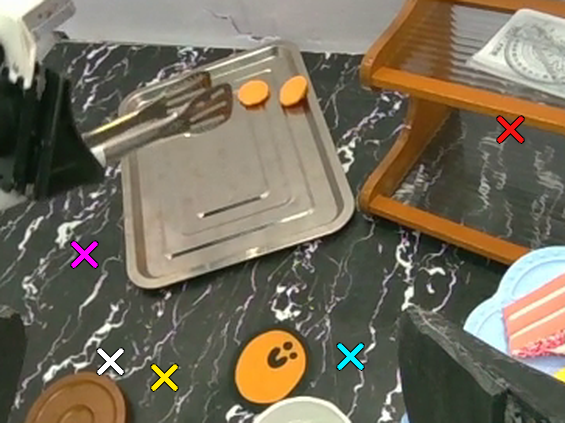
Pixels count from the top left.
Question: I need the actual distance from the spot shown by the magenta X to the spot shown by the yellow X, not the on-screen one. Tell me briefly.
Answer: approx 20.9 cm

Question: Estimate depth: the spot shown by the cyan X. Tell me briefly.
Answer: About 61.9 cm.

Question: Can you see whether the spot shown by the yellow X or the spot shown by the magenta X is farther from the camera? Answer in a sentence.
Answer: The spot shown by the magenta X is farther.

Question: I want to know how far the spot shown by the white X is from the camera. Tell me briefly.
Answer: About 68.1 cm from the camera.

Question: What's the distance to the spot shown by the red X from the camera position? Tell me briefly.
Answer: Roughly 74.3 cm from the viewpoint.

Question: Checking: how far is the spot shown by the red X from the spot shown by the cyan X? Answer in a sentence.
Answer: My estimate is 31.2 cm.

